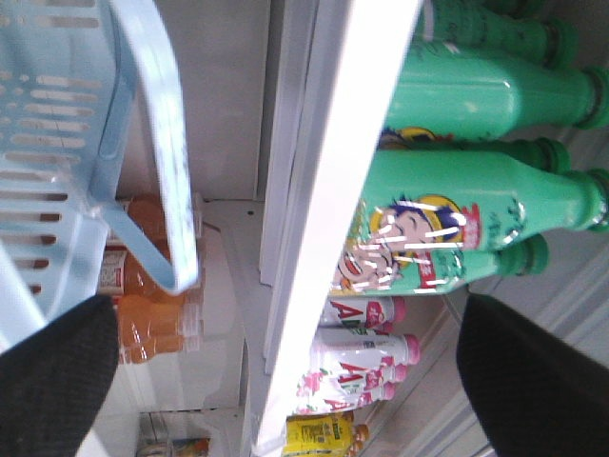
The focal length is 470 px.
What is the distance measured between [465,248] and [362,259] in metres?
0.066

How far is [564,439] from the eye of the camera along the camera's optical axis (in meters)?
0.079

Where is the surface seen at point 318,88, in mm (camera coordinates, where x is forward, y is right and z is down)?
(147, 8, -38)

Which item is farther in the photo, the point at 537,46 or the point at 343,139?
the point at 537,46

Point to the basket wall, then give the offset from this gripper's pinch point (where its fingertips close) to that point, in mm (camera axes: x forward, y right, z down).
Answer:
(47, 144), offset (228, -181, -79)

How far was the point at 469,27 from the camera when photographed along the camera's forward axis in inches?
12.09

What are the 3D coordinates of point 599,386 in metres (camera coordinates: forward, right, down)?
(0.077, 0.051, 0.029)

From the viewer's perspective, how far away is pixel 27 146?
0.341 metres

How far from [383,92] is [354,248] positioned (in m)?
0.134

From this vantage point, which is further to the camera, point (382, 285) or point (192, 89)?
point (192, 89)

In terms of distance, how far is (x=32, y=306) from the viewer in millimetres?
242

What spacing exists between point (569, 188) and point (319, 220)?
17.0 centimetres

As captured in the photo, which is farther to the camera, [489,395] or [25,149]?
[25,149]

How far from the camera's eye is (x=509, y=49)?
30.1 cm

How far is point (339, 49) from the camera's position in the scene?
5.16 inches

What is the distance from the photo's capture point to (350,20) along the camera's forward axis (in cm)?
12.3

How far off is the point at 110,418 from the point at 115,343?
1.071 metres

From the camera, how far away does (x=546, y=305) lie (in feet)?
1.206
